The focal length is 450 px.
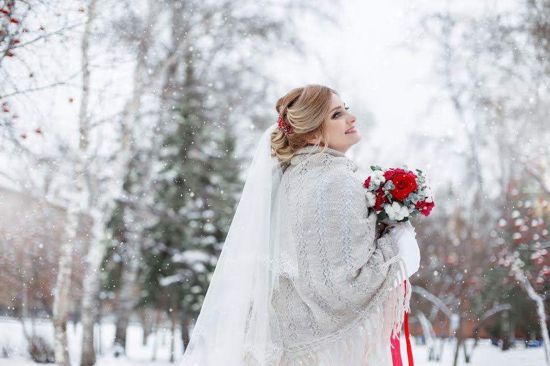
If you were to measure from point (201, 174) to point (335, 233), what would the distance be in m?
4.49

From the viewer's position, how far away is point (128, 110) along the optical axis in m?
4.46

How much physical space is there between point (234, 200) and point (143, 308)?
1770 mm

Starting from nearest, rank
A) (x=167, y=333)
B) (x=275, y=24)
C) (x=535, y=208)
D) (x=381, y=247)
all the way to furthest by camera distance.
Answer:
1. (x=381, y=247)
2. (x=535, y=208)
3. (x=275, y=24)
4. (x=167, y=333)

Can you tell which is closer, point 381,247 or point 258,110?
point 381,247

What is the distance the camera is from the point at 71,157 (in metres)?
4.26

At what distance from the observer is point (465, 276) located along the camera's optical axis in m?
4.65

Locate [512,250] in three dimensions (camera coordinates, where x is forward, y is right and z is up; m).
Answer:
(4.20, 2.22, -0.63)

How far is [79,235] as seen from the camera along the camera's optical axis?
503cm

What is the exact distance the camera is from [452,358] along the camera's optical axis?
4.45 metres

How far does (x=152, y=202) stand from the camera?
223 inches

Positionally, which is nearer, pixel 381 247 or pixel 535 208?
pixel 381 247

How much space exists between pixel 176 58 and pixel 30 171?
71.1 inches

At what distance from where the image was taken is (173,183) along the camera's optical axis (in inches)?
229

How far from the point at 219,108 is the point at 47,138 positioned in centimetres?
198

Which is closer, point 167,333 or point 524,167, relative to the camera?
point 524,167

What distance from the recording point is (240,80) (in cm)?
523

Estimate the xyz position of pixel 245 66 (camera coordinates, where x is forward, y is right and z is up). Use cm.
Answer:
(509, -33, 132)

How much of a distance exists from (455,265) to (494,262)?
502 mm

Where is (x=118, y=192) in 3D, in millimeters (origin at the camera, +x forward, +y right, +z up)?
(4844, -1687, -102)

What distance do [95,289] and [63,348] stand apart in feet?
2.22

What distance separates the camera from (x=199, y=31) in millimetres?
4879

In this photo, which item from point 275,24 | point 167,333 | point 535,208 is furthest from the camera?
point 167,333
